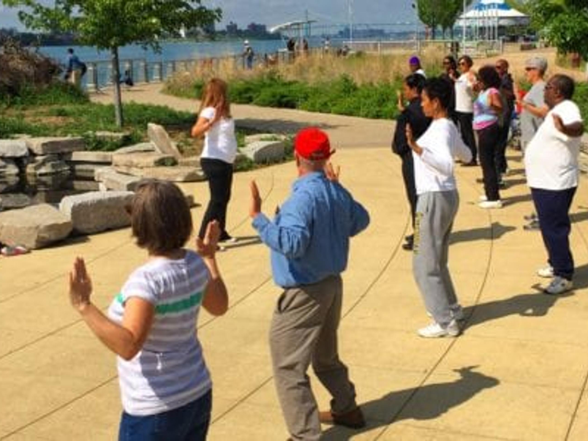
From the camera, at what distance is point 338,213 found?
4.47 m

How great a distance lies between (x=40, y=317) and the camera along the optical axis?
7.23 m

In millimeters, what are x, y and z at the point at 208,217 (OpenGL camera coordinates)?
(-839, 31, -8824)

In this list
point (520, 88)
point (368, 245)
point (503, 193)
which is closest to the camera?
point (368, 245)

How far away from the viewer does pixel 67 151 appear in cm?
1513

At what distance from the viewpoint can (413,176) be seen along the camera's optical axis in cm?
857

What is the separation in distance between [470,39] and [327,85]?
125 feet

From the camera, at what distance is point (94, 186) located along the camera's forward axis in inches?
569

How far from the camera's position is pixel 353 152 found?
15.9 meters

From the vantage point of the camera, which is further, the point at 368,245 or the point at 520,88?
the point at 520,88

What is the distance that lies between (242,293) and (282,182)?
5.35 meters

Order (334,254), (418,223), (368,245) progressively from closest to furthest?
(334,254) < (418,223) < (368,245)

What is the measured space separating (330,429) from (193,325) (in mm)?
1848

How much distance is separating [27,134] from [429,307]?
1235cm

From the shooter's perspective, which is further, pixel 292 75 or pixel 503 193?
pixel 292 75

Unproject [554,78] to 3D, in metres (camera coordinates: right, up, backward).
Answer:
(2.12, 1.16, -7.22)

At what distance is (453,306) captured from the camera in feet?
21.1

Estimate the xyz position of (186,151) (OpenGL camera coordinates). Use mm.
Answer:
(-1862, 1195, -15575)

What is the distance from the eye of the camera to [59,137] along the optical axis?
656 inches

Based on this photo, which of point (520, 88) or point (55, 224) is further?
point (520, 88)

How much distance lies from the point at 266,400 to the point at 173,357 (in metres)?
2.23

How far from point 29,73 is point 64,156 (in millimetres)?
8543

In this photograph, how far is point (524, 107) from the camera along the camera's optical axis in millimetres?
8614
